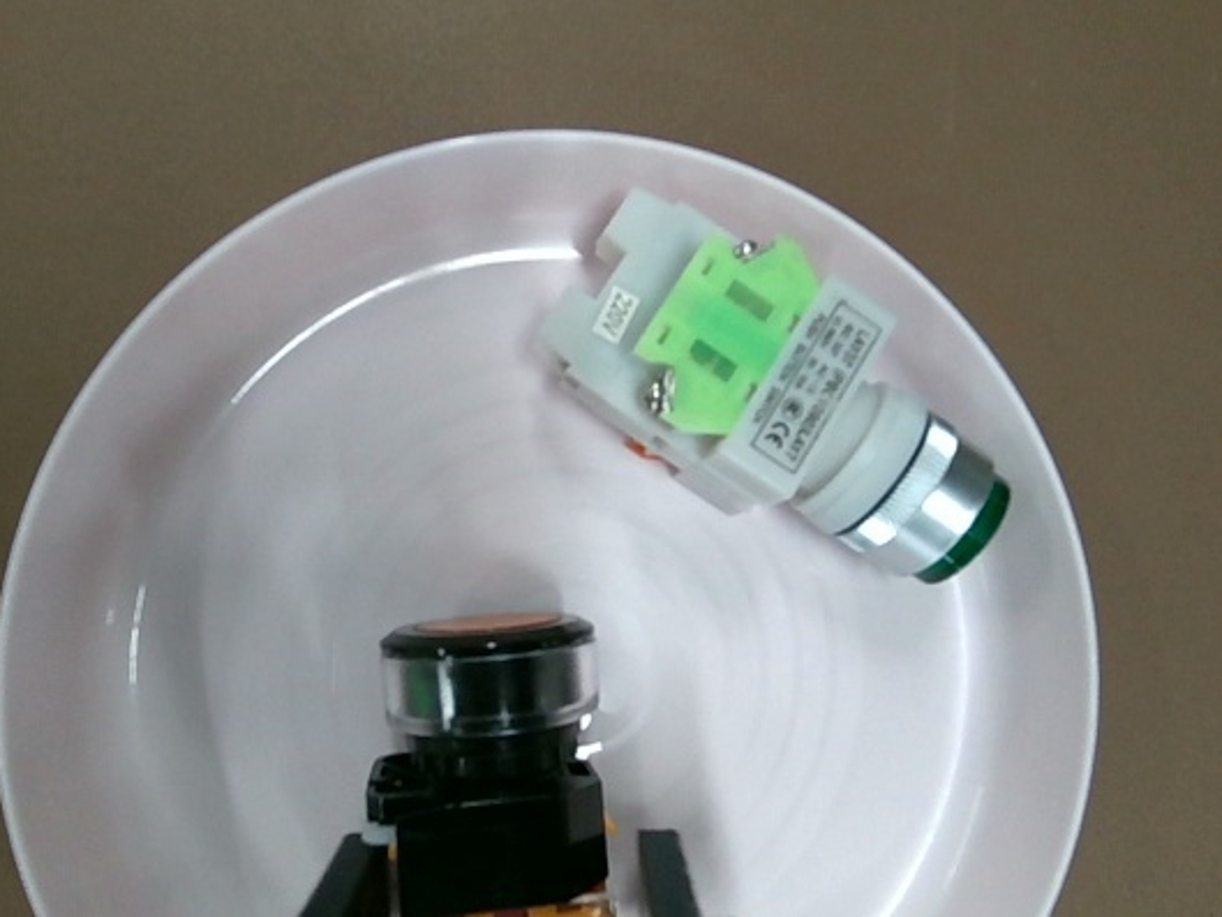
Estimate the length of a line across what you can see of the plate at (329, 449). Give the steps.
Real span ≈ 18.0 cm
Opposite edges: (12, 554), (1083, 575)
Span in pixels = √((1083 - 12)² + (575 - 554)²) = 1071 px
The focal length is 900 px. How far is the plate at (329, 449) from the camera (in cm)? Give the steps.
Distance from the camera = focal length × real span / span in pixels = 900 × 18.0 / 1071 = 15.1 cm
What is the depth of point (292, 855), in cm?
15.5
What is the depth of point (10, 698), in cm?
13.7
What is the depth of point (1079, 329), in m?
0.182
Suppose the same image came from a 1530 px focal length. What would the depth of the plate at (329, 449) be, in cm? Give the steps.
Distance from the camera = focal length × real span / span in pixels = 1530 × 18.0 / 1071 = 25.7 cm
